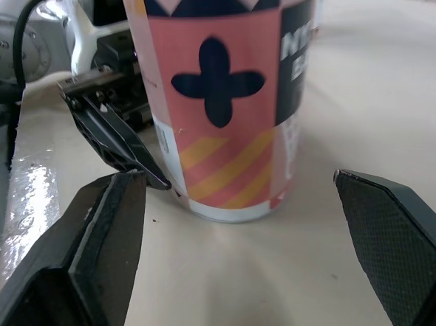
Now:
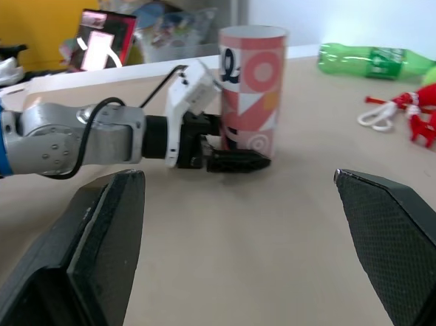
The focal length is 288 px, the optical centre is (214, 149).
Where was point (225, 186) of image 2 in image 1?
hidden
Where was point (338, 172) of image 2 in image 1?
on the gripper
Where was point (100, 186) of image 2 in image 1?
on the gripper
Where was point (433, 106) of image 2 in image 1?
out of view
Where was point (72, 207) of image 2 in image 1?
on the gripper
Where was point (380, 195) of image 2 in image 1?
on the gripper
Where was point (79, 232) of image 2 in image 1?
on the gripper
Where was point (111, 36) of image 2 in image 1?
out of view
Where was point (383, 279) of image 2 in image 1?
on the gripper
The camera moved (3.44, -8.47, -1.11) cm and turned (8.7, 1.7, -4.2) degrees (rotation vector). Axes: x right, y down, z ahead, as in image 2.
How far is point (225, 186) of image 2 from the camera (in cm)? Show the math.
In image 1: hidden, so can't triangulate
Estimated depth ≈ 30.2 cm
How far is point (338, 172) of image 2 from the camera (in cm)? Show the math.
In image 1: it moves with the camera, so can't triangulate
Estimated depth ≈ 10.4 cm
